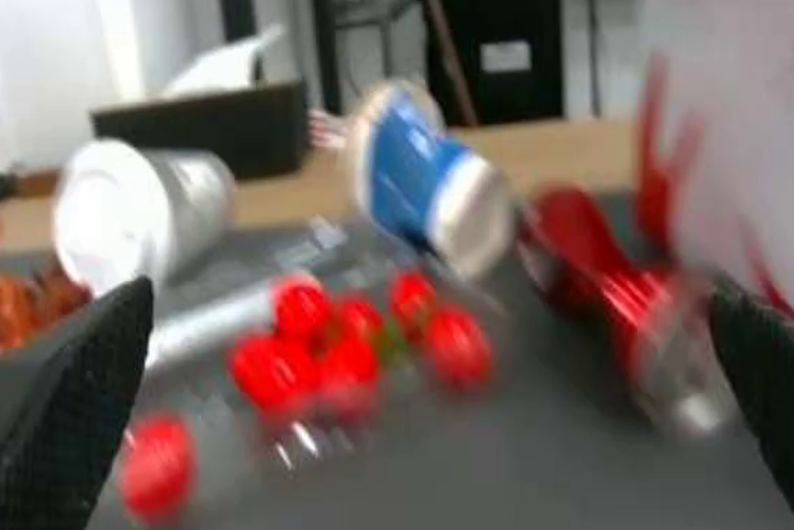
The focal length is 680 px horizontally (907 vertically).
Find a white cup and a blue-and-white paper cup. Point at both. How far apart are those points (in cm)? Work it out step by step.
White cup: pixel (133, 211), depth ≈ 44.5 cm
Blue-and-white paper cup: pixel (422, 183), depth ≈ 44.0 cm
Gap in the image plane ≈ 19.1 cm
Depth gap = 44.5 − 44.0 = 0.5 cm
Total distance = √(gap in the image plane² + depth gap²) = √(19.1² + 0.5²) = 19.1 cm
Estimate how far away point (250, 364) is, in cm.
33.4
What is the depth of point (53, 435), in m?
0.088
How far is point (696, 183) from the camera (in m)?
0.336
